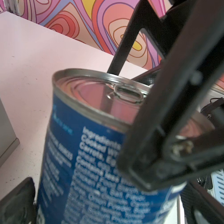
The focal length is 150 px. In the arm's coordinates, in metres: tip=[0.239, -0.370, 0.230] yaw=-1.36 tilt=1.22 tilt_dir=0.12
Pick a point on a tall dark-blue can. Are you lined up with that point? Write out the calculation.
Tall dark-blue can: at (89, 167)
Where the gripper would land, going straight down: (107, 187)
Offset right in the picture ≈ -0.018 m
Offset up in the picture ≈ -0.006 m (measured in the arm's xy plane; from this camera angle, the point appears above the landing spot)
Picture right, in the arm's axes = (cos(yaw), sin(yaw)) = (cos(-1.36), sin(-1.36)) = (0.209, -0.978)
Picture up, in the arm's axes = (-sin(yaw), cos(yaw)) = (0.978, 0.209)
Move = offset right · picture right + offset up · picture up = -0.018 · (0.209, -0.978) + (-0.006) · (0.978, 0.209) = (-0.010, 0.016) m
Goal = tip + move = (0.239, -0.370) + (-0.010, 0.016) = (0.229, -0.354) m
Distance to move = √((-0.010)² + 0.016²) = 0.019 m
Lined up (within 0.02 m)? 0.019 < 0.02, so yes
